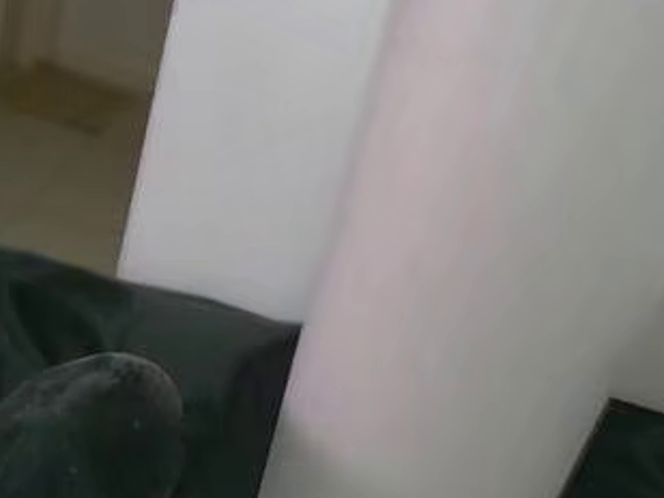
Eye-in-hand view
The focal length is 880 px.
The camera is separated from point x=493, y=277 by 3.3 inches.
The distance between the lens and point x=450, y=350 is 3.4 inches.
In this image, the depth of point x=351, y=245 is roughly 3.6 inches.
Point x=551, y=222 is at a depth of 3.2 inches.
